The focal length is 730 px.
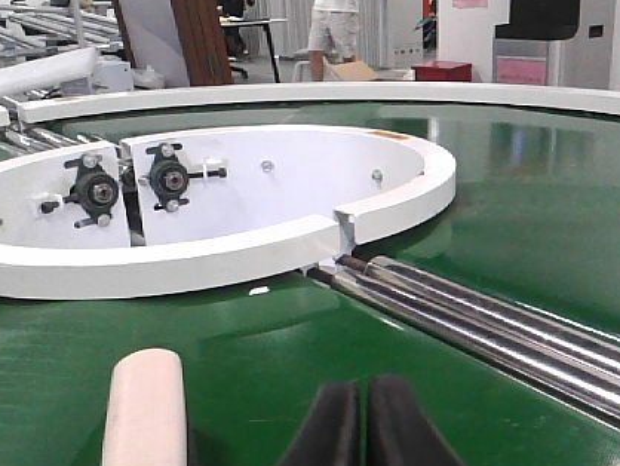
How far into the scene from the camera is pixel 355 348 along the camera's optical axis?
53.2 centimetres

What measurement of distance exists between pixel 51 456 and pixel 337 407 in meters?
0.377

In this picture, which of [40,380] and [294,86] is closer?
[40,380]

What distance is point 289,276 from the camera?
0.672m

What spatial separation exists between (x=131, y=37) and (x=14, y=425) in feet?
6.799

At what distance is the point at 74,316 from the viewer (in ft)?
2.011

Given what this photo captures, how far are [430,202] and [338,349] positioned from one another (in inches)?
11.44

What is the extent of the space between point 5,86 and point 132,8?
1.841 feet

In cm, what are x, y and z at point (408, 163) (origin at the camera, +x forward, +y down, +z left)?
(97.6, -9.2, -13.2)

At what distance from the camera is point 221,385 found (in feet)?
1.635

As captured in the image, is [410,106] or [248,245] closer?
[248,245]

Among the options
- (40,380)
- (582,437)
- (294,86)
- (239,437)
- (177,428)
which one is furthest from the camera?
(294,86)

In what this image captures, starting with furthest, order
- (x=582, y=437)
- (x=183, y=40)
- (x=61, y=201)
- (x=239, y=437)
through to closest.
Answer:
(x=183, y=40) > (x=61, y=201) > (x=239, y=437) > (x=582, y=437)

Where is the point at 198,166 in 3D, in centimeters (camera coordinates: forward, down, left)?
(115.8, -10.2, 17.2)

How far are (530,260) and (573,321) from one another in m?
0.133

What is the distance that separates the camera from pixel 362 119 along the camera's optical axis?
4.748 ft

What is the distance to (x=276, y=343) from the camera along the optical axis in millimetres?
549

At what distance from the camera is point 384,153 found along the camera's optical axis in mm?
1051

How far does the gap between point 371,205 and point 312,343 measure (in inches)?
8.82

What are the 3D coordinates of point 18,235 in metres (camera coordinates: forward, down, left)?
(0.978, 0.003, 0.373)

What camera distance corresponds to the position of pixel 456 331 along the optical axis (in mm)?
546

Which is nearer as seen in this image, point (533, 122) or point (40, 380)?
point (40, 380)

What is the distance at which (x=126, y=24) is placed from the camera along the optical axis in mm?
2362
